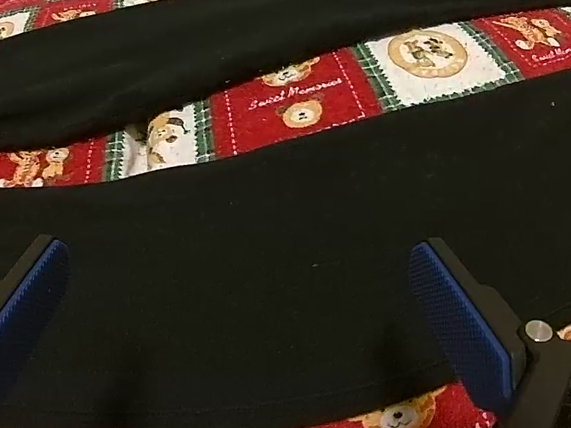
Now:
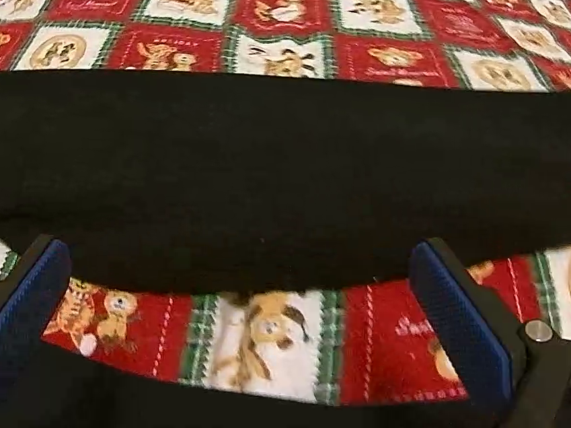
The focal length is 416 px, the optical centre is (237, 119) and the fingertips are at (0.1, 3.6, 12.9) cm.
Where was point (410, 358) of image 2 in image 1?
[263, 122]
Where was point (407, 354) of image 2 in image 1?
[260, 121]
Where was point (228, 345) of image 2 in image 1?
[135, 156]
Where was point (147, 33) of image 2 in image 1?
[58, 7]
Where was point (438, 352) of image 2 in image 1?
[285, 114]
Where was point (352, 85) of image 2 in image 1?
out of view
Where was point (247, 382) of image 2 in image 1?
[150, 167]
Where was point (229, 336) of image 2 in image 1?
[135, 149]
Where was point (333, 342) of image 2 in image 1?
[205, 127]
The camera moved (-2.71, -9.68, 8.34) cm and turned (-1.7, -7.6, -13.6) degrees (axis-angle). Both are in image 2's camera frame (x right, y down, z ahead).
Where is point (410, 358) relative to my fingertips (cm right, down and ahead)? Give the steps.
In image 1: (263, 122)
Lens distortion: too large to triangulate
Depth by eye ≈ 14.0 cm
Right of the camera ≈ 7.1 cm
Down from the camera ≈ 9.8 cm
From the fingertips = (right, down, depth) − fingertips = (7.1, 9.8, 14.0) − (0.1, 3.6, 12.9) = (7.0, 6.2, 1.1) cm
Between the fingers? no
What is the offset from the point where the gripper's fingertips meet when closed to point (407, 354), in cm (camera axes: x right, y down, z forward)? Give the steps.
In image 1: (260, 121)
Lens distortion: too large to triangulate
Depth by eye ≈ 14.1 cm
Right of the camera ≈ 7.0 cm
Down from the camera ≈ 9.7 cm
From the fingertips = (right, down, depth) − fingertips = (7.0, 9.7, 14.1) − (0.1, 3.6, 12.9) = (6.9, 6.1, 1.2) cm
Between the fingers? no
